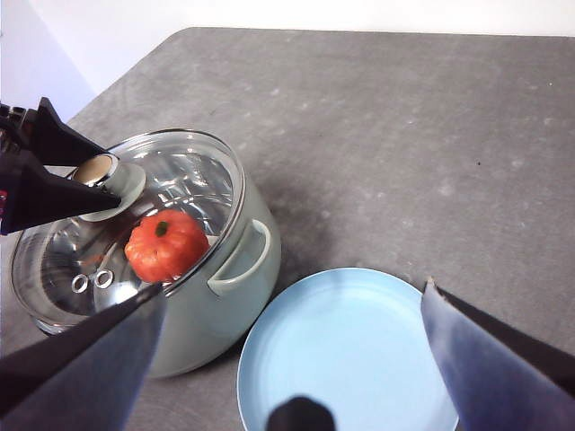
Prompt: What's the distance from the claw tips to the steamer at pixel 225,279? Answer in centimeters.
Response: 22.3 cm.

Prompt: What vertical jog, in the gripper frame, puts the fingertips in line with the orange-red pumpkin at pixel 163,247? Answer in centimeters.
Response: 10.3 cm down.

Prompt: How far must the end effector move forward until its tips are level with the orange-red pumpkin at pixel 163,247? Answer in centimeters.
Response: 24.6 cm.

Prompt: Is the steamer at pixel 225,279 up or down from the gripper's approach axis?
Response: Down.

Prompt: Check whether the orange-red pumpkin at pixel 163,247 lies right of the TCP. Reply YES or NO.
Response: NO.

